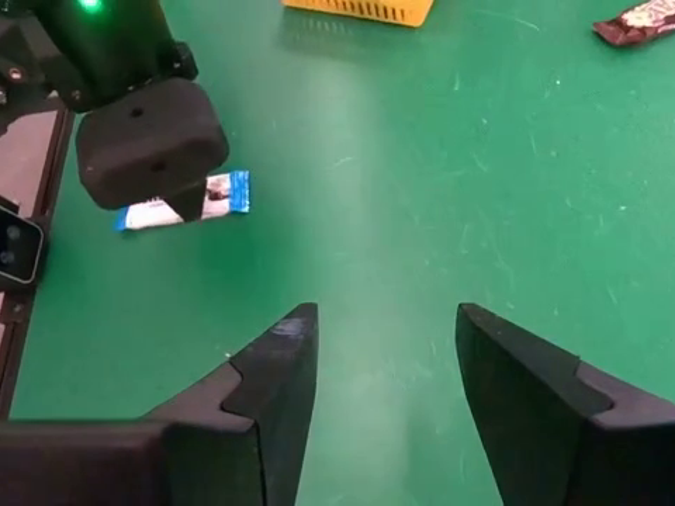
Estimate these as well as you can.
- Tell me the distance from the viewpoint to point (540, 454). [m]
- 0.069m
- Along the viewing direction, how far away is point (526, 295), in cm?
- 26.0cm
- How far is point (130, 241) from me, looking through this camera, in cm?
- 32.4cm
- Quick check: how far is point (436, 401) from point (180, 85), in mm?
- 210mm
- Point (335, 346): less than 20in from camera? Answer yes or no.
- yes
